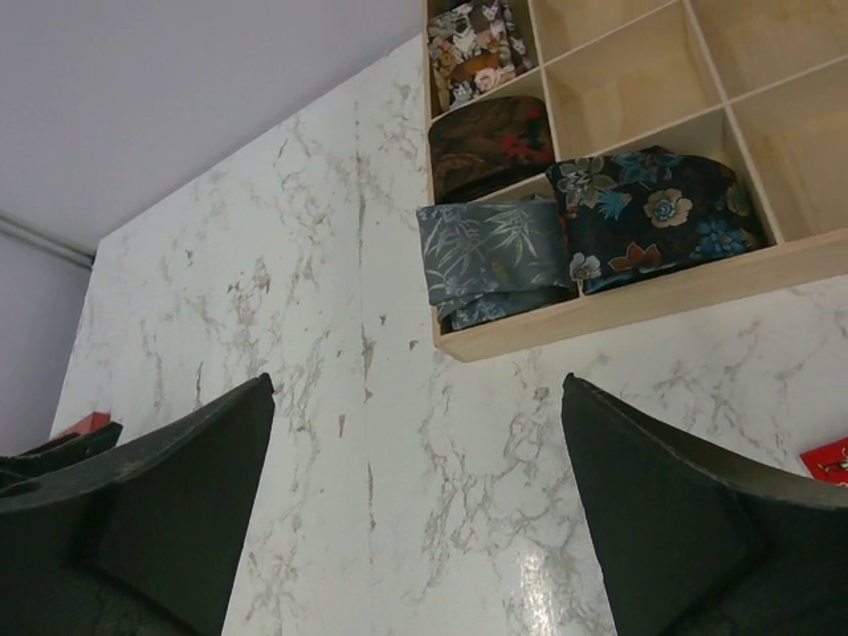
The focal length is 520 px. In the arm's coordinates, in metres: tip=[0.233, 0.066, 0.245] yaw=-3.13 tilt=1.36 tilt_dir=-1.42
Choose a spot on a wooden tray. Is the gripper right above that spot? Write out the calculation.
Wooden tray: pixel (663, 294)
Where the gripper would land: (618, 488)
Gap right in the picture ~ 0.053 m
Gap up in the picture ~ 0.107 m
Picture right, in the arm's axes = (cos(yaw), sin(yaw)) = (cos(-3.13), sin(-3.13)) = (-1.000, -0.012)
Picture up, in the arm's axes = (-sin(yaw), cos(yaw)) = (0.012, -1.000)
Move = gap right * picture right + gap up * picture up = 0.053 * (-1.000, -0.012) + 0.107 * (0.012, -1.000) = (-0.052, -0.108) m
Target = tip + move = (0.233, 0.066) + (-0.052, -0.108) = (0.181, -0.042) m
Length of the move = sqrt((-0.052)**2 + (-0.108)**2) = 0.120 m
Lined up (within 0.02 m)? 0.120 >= 0.02, so no
